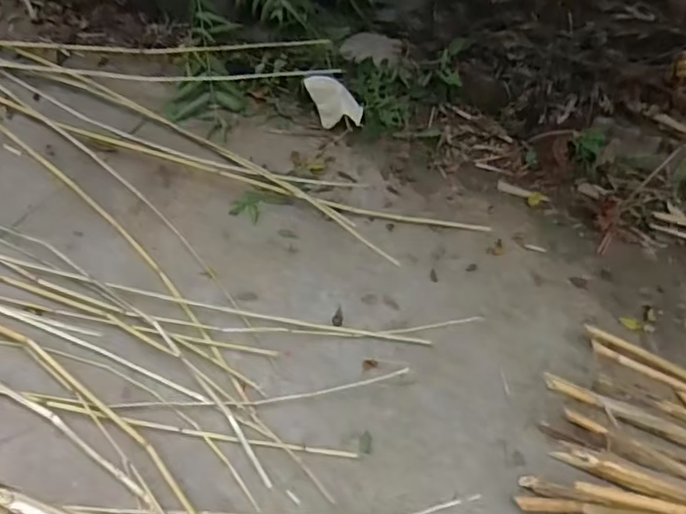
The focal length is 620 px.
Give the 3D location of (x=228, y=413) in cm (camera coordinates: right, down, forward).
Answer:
(-17.1, 23.4, 92.1)

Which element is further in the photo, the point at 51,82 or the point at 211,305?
the point at 51,82

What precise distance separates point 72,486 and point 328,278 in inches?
20.56

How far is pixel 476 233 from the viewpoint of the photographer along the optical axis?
124.7cm

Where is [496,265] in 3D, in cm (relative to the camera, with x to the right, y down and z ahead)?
(29.6, 1.7, 118.9)

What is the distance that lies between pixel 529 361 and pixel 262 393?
1.466 ft

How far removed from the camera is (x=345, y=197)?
1285mm

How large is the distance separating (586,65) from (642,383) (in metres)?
0.78

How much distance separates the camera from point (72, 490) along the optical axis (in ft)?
2.84

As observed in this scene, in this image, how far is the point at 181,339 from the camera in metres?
1.00

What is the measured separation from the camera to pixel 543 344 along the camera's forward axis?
3.466 feet

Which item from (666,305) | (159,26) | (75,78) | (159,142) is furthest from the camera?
(159,26)

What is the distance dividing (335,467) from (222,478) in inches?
6.34

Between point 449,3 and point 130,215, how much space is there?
52.02 inches

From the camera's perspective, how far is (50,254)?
3.560 feet

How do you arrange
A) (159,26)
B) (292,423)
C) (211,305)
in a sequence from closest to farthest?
1. (292,423)
2. (211,305)
3. (159,26)

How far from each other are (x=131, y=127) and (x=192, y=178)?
0.23 metres

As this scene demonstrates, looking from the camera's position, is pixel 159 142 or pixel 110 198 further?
pixel 159 142

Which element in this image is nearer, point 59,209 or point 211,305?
point 211,305

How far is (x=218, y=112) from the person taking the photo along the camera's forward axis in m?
1.41

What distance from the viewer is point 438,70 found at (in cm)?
144.6

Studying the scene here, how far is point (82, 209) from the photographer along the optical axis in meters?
1.20

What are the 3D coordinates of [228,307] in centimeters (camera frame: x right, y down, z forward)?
(-19.6, 8.7, 105.4)
